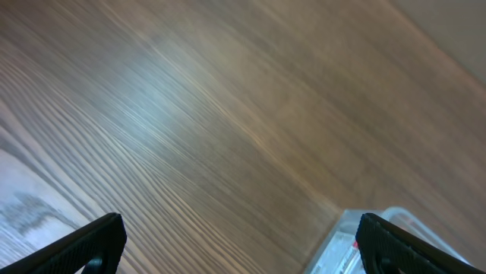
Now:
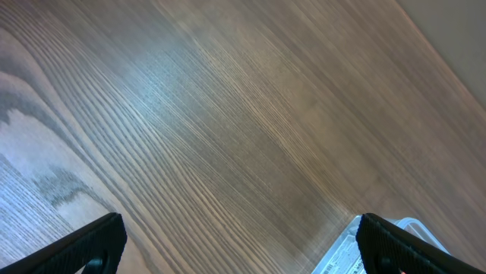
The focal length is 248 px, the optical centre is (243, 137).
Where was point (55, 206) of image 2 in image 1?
[23, 234]
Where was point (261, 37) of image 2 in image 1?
[224, 36]
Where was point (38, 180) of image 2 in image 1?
[3, 208]
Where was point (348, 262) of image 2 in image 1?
[335, 261]
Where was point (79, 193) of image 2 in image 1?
[47, 218]
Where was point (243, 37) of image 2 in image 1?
[205, 39]
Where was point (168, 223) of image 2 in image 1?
[142, 239]
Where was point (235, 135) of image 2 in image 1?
[206, 140]
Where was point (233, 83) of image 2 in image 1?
[199, 86]
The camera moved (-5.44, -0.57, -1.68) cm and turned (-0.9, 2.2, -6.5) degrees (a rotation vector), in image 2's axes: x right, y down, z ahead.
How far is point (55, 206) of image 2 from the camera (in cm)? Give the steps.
Same point in image 1: (23, 234)
Lens distortion: small
Without the rotation = (23, 234) rotated by (0.9, -2.2, 6.5) degrees = (-3, 206)
Disparity in x = -3 − 55 = -58 px
Pixels from centre = -3 − 243 = -246 px
Depth = (focal length × move right − pixels from centre × move ahead) ÷ disparity = (248 × (-5.44) − (-246) × (-1.68)) ÷ (-58) = (-1349.12 − 413.28) ÷ (-58) = -1762.4 ÷ (-58) = 30.4 cm
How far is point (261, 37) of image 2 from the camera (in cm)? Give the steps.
Same point in image 1: (224, 36)
Lens distortion: small
Without the rotation = (224, 36) rotated by (0.9, -2.2, 6.5) degrees = (226, 29)
Disparity in x = 226 − 261 = -35 px
Pixels from centre = 226 − 243 = -17 px
Depth = (focal length × move right − pixels from centre × move ahead) ÷ disparity = (248 × (-5.44) − (-17) × (-1.68)) ÷ (-35) = (-1349.12 − 28.56) ÷ (-35) = -1377.68 ÷ (-35) = 39.4 cm
